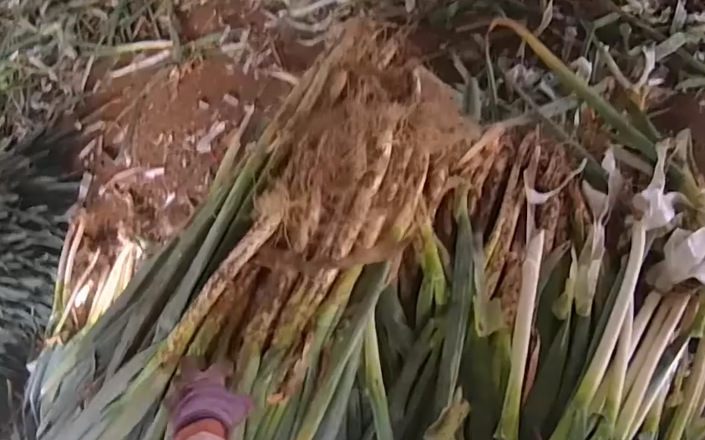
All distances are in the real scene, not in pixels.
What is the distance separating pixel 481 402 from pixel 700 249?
1.489 feet

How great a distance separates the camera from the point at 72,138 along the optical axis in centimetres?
203.5

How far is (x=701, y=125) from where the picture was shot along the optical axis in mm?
1267

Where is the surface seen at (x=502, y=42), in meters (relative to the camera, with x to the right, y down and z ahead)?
(0.478, -0.550, 1.497)

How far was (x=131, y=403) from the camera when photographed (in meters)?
0.725

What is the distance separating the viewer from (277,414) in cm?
63.8

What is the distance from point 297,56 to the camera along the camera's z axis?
1755mm

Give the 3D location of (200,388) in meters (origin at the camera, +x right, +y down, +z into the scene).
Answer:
(-0.172, 0.194, 0.548)

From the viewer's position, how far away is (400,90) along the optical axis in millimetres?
767

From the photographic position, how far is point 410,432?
0.663 m

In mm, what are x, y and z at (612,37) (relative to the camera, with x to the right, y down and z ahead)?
(821, -558, 1382)

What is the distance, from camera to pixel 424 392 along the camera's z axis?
68.9cm

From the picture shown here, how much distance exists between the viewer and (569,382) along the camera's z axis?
0.665m
